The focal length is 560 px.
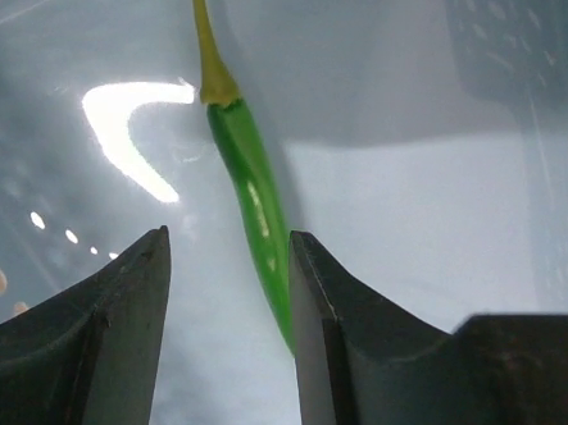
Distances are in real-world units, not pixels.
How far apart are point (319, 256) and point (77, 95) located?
0.325 ft

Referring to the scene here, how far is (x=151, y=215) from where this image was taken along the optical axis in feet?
0.630

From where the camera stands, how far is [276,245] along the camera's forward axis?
185mm

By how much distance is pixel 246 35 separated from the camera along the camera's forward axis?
163 mm

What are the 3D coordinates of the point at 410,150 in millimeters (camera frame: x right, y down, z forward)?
(42, -21, 186)

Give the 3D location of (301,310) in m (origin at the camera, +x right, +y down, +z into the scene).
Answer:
(0.003, 0.019, 0.110)

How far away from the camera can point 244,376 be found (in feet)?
0.755

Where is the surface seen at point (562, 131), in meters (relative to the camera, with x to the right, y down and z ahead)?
(0.091, -0.027, 0.185)

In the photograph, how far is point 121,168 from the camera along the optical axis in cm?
18.3

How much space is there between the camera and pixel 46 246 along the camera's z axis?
19.5cm

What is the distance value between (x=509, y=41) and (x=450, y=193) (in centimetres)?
5.3

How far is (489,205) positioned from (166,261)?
117 millimetres

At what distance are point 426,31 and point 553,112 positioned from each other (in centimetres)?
5.1

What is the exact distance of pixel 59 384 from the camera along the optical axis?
64 mm

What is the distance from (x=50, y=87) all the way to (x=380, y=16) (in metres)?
0.104

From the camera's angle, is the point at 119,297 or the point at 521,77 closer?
the point at 119,297

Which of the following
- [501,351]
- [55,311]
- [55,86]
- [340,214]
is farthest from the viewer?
[340,214]

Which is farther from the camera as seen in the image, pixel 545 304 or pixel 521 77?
pixel 545 304

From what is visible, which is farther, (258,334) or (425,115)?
(258,334)

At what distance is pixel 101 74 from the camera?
0.547 feet

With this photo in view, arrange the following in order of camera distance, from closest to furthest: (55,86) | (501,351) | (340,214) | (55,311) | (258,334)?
(501,351) < (55,311) < (55,86) < (340,214) < (258,334)

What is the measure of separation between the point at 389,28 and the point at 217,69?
53 mm

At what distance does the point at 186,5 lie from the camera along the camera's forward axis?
0.158 meters
